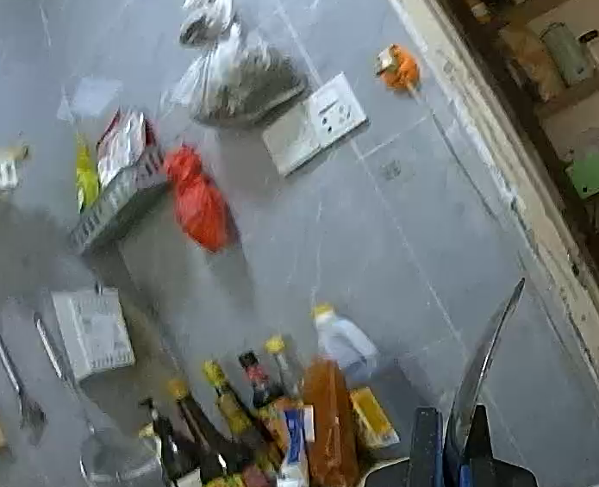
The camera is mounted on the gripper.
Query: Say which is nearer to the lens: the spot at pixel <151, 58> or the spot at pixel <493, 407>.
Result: Between the spot at pixel <151, 58> and the spot at pixel <493, 407>, the one more in the foreground is the spot at pixel <493, 407>.
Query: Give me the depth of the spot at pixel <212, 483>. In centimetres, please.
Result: The distance from the camera to the spot at pixel <212, 483> is 76.4 cm.
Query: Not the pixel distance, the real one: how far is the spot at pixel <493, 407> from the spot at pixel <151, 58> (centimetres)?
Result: Measured point to point, the spot at pixel <493, 407> and the spot at pixel <151, 58> are 88.7 cm apart.
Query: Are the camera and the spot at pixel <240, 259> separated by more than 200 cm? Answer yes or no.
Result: No.
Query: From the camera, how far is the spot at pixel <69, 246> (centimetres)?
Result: Seen from the camera, the spot at pixel <69, 246> lies at a depth of 101.8 cm.
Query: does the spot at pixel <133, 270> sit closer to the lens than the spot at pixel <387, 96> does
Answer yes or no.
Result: No.
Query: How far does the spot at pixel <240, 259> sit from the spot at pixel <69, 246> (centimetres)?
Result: The spot at pixel <69, 246> and the spot at pixel <240, 259> are 38.5 cm apart.
